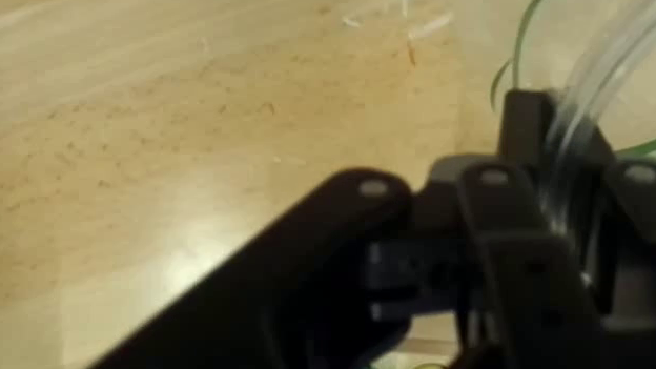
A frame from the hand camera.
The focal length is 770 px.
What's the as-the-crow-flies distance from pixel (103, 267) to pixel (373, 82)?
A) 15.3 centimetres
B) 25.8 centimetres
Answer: A
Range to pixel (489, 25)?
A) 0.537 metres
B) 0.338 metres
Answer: B
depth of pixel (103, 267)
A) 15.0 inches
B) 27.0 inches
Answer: A
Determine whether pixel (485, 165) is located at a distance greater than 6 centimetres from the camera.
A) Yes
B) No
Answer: A
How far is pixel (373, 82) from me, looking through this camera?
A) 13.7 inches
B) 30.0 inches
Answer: A
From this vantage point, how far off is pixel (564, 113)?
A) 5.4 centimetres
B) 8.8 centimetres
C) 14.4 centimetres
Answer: C
